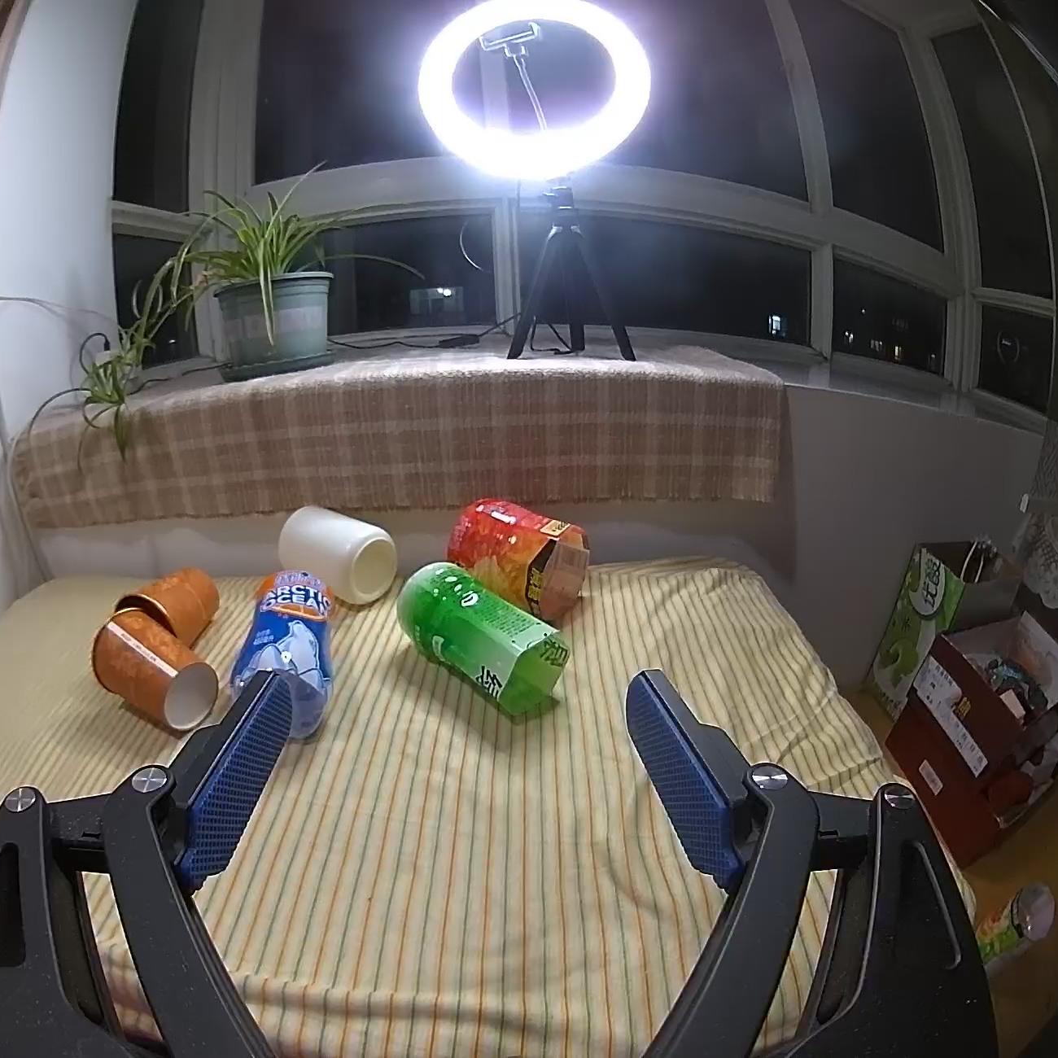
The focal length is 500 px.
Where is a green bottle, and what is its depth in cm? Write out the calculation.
Location: (461, 626)
Edges: (403, 586), (553, 686)
Size in pixels = sqrt((553 - 403)**2 + (686 - 586)**2) = 180 px
Physical size ~ 12.6 cm
Depth = focal length * physical size / size in pixels = 500 * 12.6 / 180 = 35.0 cm
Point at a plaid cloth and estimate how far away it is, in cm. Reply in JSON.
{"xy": [403, 431], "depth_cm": 45.2}
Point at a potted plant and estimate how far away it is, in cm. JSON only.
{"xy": [267, 277], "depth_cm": 45.6}
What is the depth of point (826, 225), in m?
0.881
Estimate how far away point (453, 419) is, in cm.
44.5
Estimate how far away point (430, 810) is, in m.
0.249
